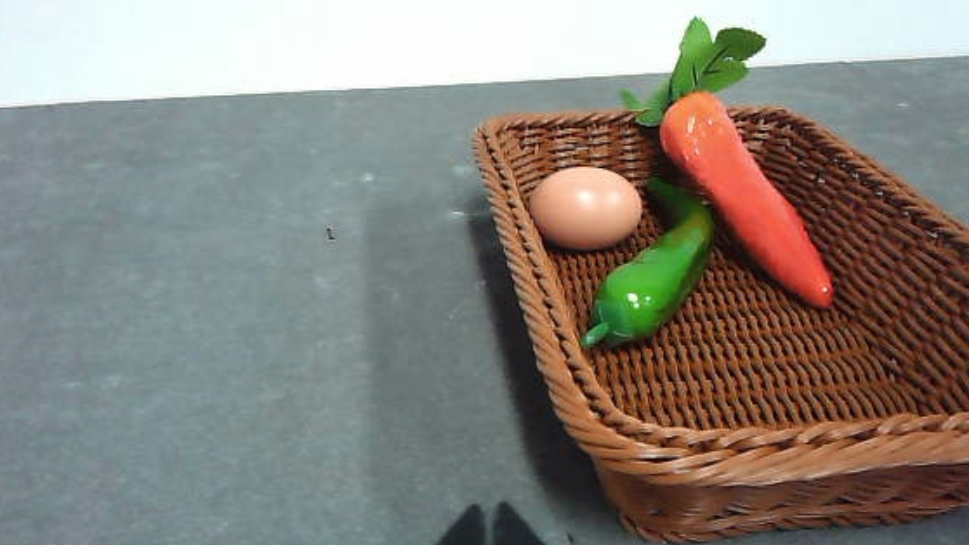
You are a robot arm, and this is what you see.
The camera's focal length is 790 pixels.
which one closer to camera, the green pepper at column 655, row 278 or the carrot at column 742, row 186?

The green pepper.

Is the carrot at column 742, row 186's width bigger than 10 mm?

Yes.

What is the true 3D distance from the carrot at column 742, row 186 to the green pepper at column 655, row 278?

3.8 in.

